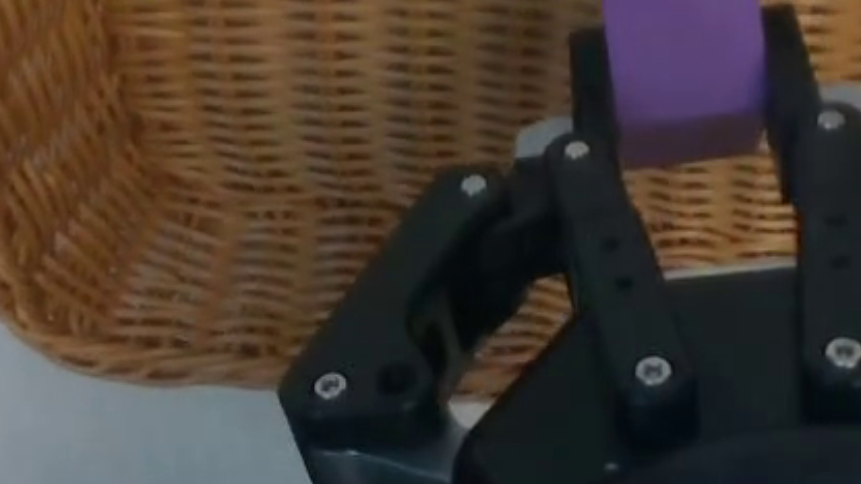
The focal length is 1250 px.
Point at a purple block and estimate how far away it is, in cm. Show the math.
Pixel: (684, 36)
Opposite edges: (607, 41), (761, 21)
Apparent size = sqrt((761 - 607)^2 + (41 - 21)^2) = 155 px
Physical size: about 2.4 cm
Distance from the camera = focal length * physical size / apparent size = 1250 * 2.4 / 155 = 19.4 cm
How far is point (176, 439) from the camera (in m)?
0.446
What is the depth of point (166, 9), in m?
0.338
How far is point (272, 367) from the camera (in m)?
0.347
